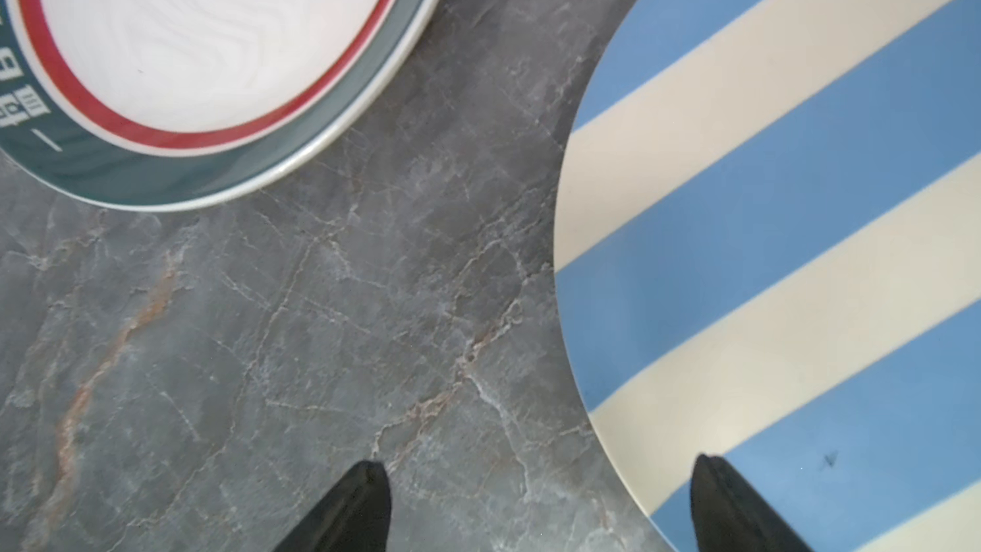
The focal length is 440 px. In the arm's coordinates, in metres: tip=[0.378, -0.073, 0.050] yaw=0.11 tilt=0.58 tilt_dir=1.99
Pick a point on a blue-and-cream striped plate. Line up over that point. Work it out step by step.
Blue-and-cream striped plate: pixel (913, 212)
Where the gripper would land: (559, 418)
Gap right in the image ≈ 0.095 m
Gap up in the image ≈ 0.056 m
Image right, in the arm's axes = (cos(yaw), sin(yaw)) = (cos(0.11), sin(0.11)) = (0.994, 0.110)
Image up, in the arm's axes = (-sin(yaw), cos(yaw)) = (-0.110, 0.994)
Move = gap right × image right + gap up × image up = 0.095 × (0.994, 0.110) + 0.056 × (-0.110, 0.994) = (0.088, 0.066) m
Goal = tip + move = (0.378, -0.073) + (0.088, 0.066) = (0.466, -0.007) m
Distance to move = √(0.088² + 0.066²) = 0.110 m
Lined up before moving (within 0.02 m)? 0.110 ≥ 0.02, so no
